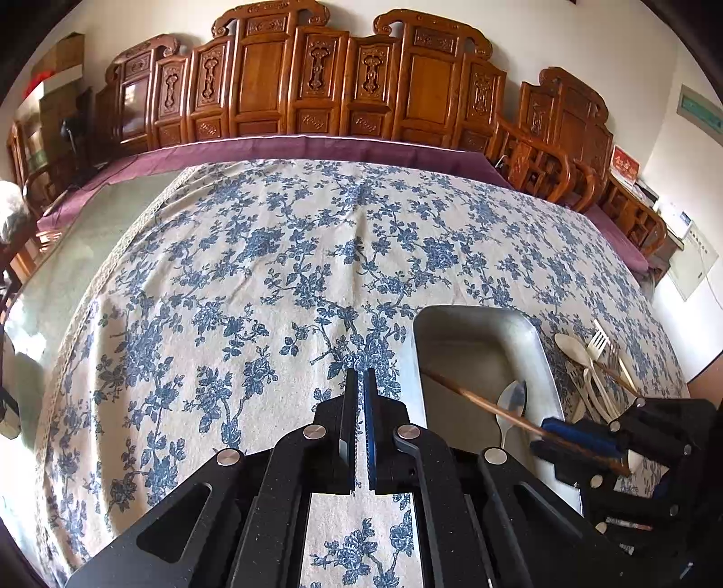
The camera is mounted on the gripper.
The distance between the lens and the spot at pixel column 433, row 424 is 21.0 centimetres.
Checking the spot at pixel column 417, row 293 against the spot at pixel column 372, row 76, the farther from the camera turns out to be the spot at pixel column 372, row 76.
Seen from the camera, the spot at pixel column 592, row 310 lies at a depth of 32.8 centimetres.
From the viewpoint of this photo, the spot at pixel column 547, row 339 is 28.1 centimetres away.
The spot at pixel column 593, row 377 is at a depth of 23.9 centimetres.
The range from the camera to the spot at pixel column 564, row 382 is 24.4 centimetres.
